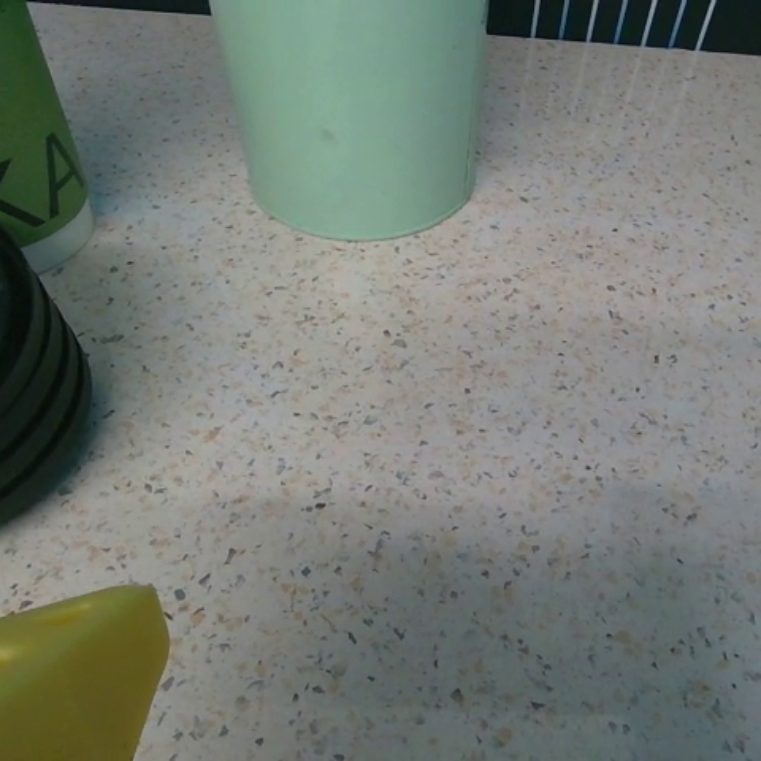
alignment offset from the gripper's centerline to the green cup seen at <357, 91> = left 1.5 inches, then up 2.7 inches
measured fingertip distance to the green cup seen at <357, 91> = 7.3 inches
